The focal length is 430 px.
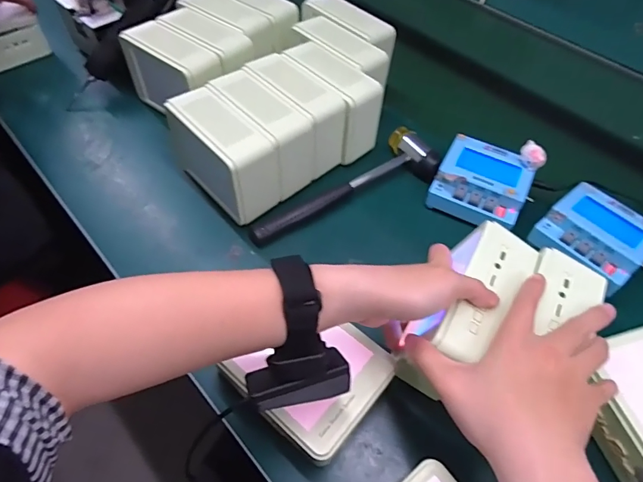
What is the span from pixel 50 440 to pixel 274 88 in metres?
0.408

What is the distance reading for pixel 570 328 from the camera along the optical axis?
314mm

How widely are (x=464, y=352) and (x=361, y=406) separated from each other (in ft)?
0.309

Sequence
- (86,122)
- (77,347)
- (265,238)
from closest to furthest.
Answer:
(77,347) < (265,238) < (86,122)

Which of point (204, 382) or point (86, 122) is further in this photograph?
point (86, 122)

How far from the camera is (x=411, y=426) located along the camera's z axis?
39.5 cm

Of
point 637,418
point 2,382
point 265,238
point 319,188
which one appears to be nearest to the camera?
point 2,382

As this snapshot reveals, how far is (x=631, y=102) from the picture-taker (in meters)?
0.774

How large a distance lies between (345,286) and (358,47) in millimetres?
382

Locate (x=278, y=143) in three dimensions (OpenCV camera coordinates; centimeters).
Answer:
(-4.5, -10.4, 45.7)

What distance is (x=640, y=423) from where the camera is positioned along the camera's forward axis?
0.337 meters

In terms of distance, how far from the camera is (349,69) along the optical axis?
1.722ft

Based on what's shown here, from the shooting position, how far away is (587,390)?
0.288 meters

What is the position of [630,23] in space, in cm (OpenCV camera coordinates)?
(60.1, -42.3, 83.1)

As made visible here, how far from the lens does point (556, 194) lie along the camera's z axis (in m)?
0.502

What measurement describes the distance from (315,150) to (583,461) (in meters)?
0.389

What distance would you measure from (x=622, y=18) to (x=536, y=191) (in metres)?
0.606

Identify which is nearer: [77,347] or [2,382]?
[2,382]

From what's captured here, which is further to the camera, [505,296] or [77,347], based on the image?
[505,296]

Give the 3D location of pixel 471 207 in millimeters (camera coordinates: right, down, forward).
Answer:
(174, -39, 497)

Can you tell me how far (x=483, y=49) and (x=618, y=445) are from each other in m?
0.907

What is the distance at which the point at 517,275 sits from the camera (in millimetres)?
357

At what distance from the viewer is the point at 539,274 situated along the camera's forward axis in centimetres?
34.9
